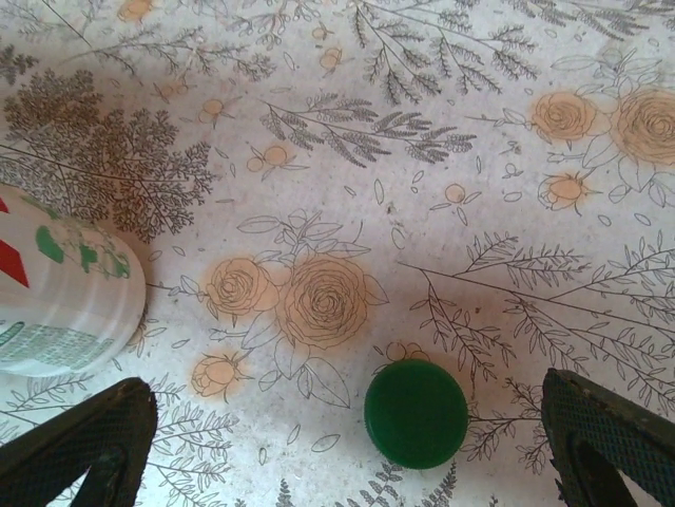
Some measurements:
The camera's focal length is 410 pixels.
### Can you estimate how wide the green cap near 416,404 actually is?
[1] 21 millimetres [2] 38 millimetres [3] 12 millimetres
2

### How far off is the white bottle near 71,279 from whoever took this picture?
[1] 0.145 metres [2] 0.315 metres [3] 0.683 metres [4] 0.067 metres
1

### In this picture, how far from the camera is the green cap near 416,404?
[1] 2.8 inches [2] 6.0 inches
2

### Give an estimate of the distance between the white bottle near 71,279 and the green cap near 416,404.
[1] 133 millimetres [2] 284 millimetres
1

